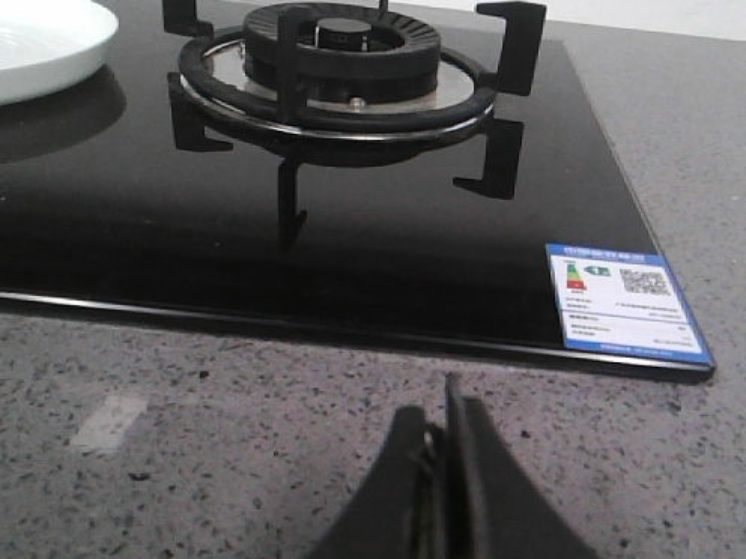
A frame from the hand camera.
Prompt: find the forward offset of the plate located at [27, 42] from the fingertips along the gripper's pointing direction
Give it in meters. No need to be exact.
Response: 0.33 meters

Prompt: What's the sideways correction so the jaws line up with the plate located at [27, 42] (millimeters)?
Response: 228 millimeters left

